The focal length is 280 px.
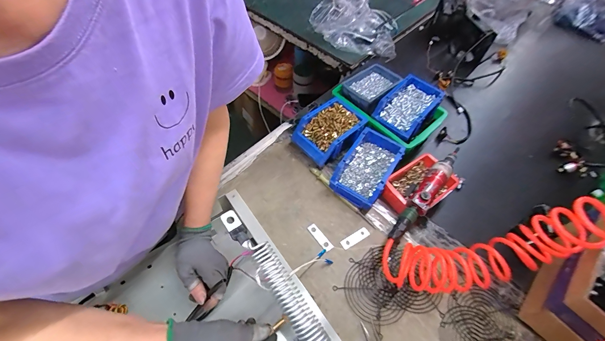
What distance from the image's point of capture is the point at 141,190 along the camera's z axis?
280mm

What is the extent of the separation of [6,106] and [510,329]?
71.1 cm

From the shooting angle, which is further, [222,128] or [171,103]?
[222,128]

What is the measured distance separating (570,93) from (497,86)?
0.587 feet

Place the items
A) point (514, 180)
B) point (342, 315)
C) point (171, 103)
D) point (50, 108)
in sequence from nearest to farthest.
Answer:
point (50, 108), point (171, 103), point (342, 315), point (514, 180)

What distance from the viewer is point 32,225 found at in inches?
7.96

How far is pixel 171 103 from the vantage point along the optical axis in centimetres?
26.8

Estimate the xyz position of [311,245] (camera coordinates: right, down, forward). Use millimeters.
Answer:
(18, 149, 561)

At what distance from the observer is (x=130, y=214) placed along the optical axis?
28.1cm

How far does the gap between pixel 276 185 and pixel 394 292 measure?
1.032ft

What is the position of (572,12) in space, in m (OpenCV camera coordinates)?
(1.066, -0.623, 1.116)

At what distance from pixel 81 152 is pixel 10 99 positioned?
5.7 centimetres

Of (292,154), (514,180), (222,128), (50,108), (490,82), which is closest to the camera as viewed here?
(50,108)

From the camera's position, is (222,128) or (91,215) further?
(222,128)

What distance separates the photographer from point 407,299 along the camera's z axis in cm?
51.2

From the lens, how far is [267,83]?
135.5 centimetres

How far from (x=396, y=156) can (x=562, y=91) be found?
25.04 inches

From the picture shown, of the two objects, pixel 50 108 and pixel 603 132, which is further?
pixel 603 132

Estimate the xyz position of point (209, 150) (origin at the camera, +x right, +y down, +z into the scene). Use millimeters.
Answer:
(-149, -33, 454)

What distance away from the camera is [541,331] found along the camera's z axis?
485mm

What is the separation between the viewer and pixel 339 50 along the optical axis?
36.46 inches

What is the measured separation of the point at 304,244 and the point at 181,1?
0.446m

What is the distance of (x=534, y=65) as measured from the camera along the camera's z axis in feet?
3.344
